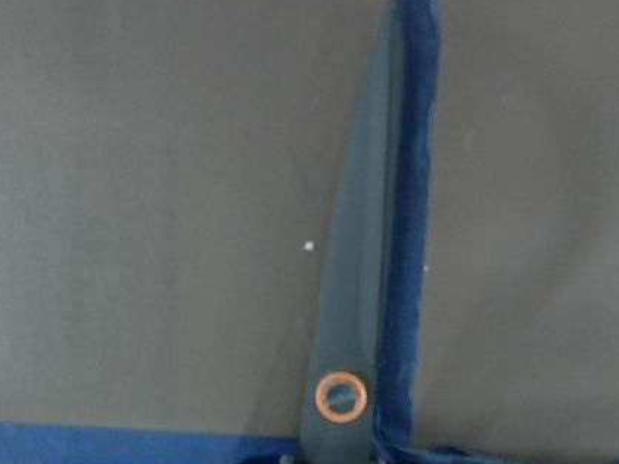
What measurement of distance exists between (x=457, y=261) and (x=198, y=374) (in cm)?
6.3

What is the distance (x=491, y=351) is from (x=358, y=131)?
0.057m

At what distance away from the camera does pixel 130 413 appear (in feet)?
0.502

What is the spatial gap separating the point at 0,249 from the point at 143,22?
0.060 metres

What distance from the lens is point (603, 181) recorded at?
0.497 ft

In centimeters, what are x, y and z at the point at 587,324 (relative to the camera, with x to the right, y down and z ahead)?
(6.1, 2.1, 15.3)

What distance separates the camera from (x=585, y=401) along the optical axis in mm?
154

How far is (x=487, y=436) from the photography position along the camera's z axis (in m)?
0.154

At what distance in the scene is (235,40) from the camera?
14.9 centimetres

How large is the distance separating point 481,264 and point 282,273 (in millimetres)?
44

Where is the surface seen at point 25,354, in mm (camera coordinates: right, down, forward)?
(-65, 28, 152)

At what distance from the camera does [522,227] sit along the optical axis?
5.97 inches

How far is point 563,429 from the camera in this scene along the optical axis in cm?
15.4

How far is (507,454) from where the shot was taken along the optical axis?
0.506ft
